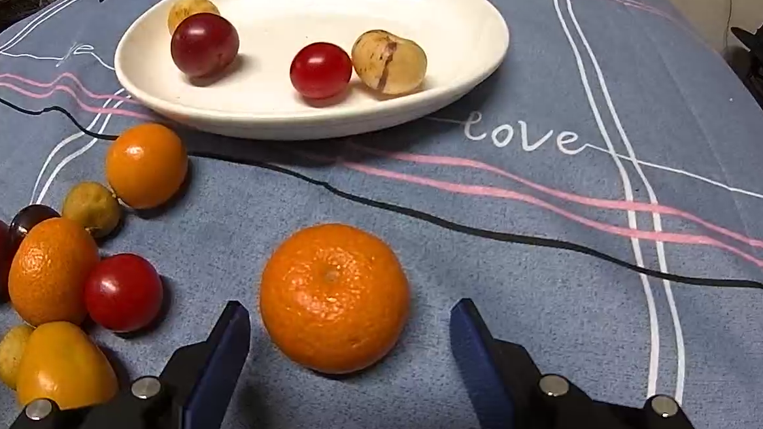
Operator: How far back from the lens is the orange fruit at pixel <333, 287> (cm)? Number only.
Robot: 10.7
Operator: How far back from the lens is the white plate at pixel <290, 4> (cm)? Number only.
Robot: 29.9
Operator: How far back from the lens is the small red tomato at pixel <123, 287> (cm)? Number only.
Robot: 12.1
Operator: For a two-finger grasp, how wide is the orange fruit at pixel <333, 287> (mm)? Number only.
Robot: 43
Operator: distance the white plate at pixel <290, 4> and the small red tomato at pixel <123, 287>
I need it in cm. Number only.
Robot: 26.5
